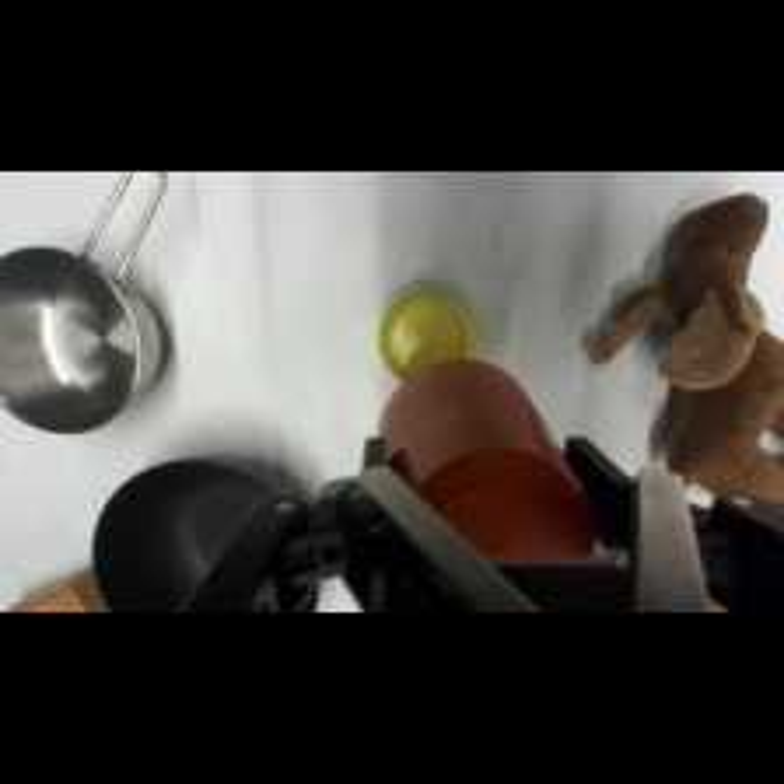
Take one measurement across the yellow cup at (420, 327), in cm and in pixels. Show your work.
Actual span ≈ 5.7 cm
Edge pixels: (381, 340), (474, 311)
Apparent span = √((474 - 381)² + (340 - 311)²) = 97 px
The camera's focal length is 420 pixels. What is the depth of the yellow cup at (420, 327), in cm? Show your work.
Distance from the camera = focal length × actual span / apparent span = 420 × 5.7 / 97 = 24.7 cm
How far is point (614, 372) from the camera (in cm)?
32.2
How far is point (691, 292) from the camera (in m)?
0.262
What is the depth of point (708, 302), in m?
0.251
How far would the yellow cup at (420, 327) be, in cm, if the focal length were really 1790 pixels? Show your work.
Distance from the camera = focal length × actual span / apparent span = 1790 × 5.7 / 97 = 105.2 cm
